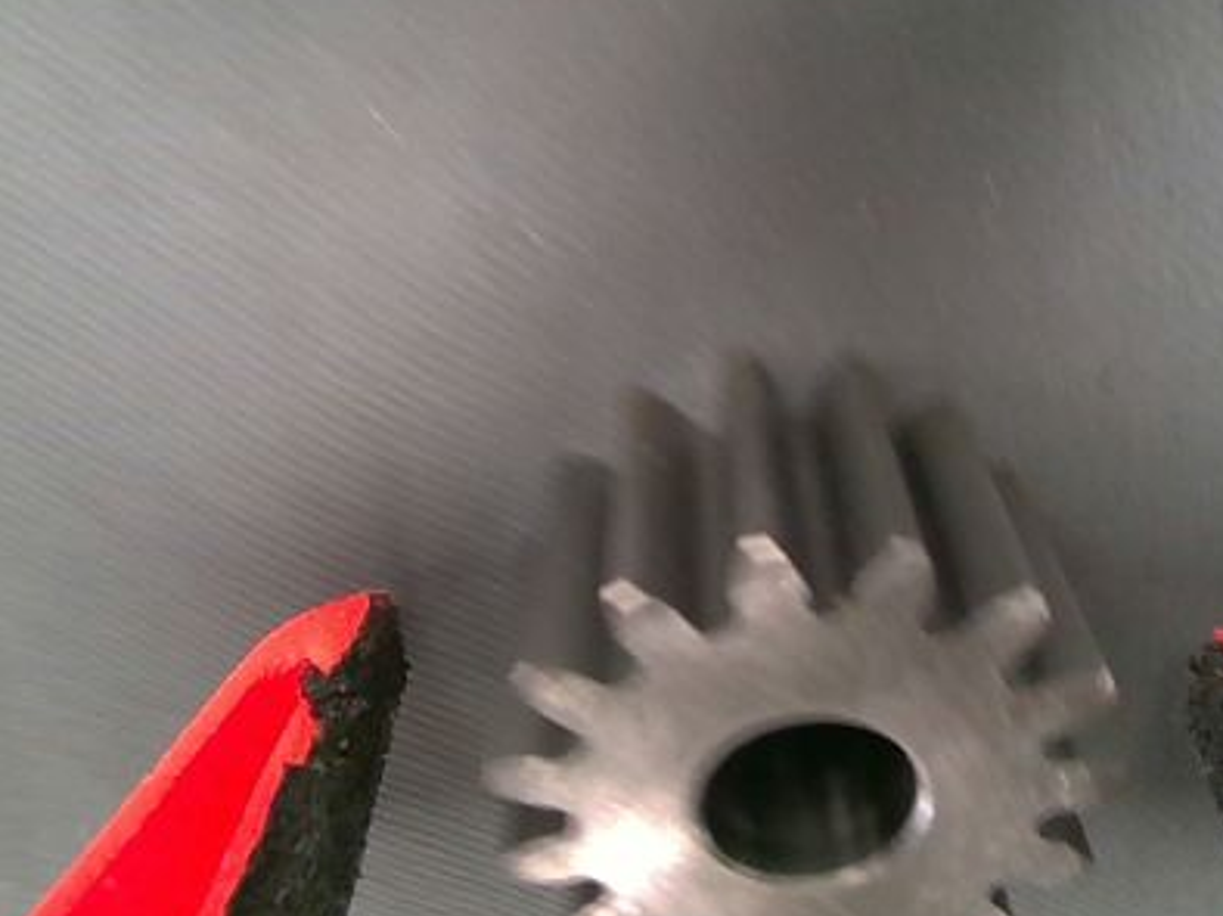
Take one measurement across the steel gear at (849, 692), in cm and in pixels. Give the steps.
Actual size ≈ 3.4 cm
Endpoints: (539, 639), (1074, 732)
Apparent size = √((1074 - 539)² + (732 - 639)²) = 543 px
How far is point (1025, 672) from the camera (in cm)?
7.5
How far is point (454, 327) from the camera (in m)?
0.087
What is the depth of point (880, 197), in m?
0.083
